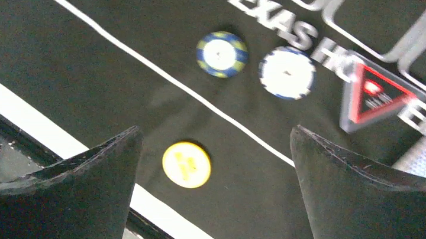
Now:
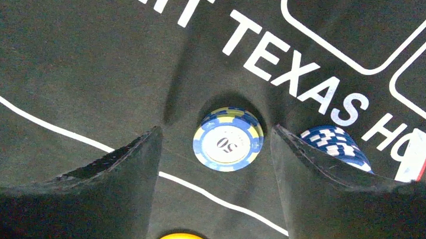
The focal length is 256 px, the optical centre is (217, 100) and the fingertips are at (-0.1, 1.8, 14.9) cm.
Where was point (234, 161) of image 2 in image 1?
[225, 69]
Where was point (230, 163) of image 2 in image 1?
[222, 70]
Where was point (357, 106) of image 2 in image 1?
[307, 33]
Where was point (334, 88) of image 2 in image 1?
[290, 19]
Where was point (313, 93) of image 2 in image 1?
[276, 22]
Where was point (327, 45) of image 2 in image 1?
out of view
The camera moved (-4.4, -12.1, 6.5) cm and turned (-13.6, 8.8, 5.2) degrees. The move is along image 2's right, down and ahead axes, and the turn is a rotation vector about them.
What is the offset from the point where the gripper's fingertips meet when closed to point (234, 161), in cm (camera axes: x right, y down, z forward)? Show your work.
Same point in image 1: (225, 69)
Lens distortion: small
With the camera's turn undone = (225, 69) rotated by (13.6, -8.8, -5.2) degrees = (179, 5)
Parallax in y = 5 − 161 = -156 px
Pixels from centre = 5 − 100 = -95 px
Depth = (focal length × move down − pixels from centre × move ahead) ÷ parallax = (256 × (-12.1) − (-95) × 6.5) ÷ (-156) = (-3097.6 − (-617.5)) ÷ (-156) = -2480.1 ÷ (-156) = 15.9 cm
Right of the camera = (x − centre x) × depth ÷ focal length = (234 − 217) × 15.9 ÷ 256 = 1.1 cm
Down from the camera = (y − centre y) × depth ÷ focal length = (161 − 100) × 15.9 ÷ 256 = 3.8 cm
Offset = (right, down, depth) − fingertips = (1.1, 3.8, 15.9) − (-0.1, 1.8, 14.9) = (1.2, 2.0, 1.0) cm
Between the fingers? no
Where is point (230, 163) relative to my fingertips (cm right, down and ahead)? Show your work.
Same point in image 1: (222, 70)
Lens distortion: small
With the camera's turn undone = (222, 70) rotated by (13.6, -8.8, -5.2) degrees = (176, 6)
Parallax in y = 6 − 163 = -157 px
Pixels from centre = 6 − 100 = -94 px
Depth = (focal length × move down − pixels from centre × move ahead) ÷ parallax = (256 × (-12.1) − (-94) × 6.5) ÷ (-157) = (-3097.6 − (-611)) ÷ (-157) = -2486.6 ÷ (-157) = 15.8 cm
Right of the camera = (x − centre x) × depth ÷ focal length = (230 − 217) × 15.8 ÷ 256 = 0.8 cm
Down from the camera = (y − centre y) × depth ÷ focal length = (163 − 100) × 15.8 ÷ 256 = 3.9 cm
Offset = (right, down, depth) − fingertips = (0.8, 3.9, 15.8) − (-0.1, 1.8, 14.9) = (0.9, 2.1, 0.9) cm
Between the fingers? no
